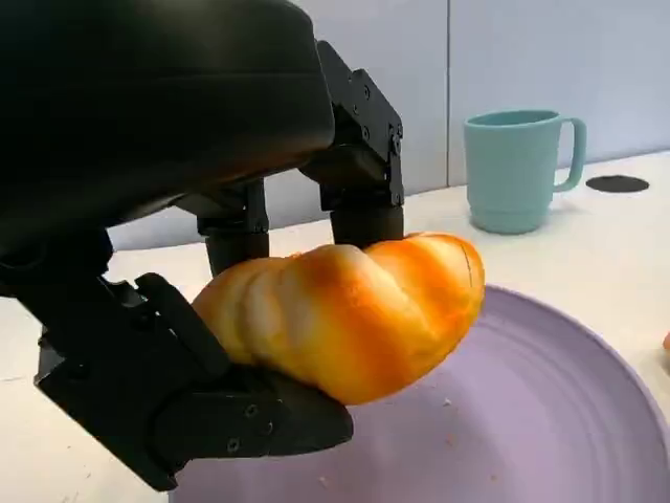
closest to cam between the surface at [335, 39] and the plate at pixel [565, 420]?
That would be the plate at pixel [565, 420].
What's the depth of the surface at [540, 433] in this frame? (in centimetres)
Looks like 18.1 centimetres.
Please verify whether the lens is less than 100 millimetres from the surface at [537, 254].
No.
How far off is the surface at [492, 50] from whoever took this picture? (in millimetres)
Approximately 441 millimetres.
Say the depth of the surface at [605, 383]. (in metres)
About 0.182 metres.
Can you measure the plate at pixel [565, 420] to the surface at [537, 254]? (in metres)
They're about 0.182 metres apart.
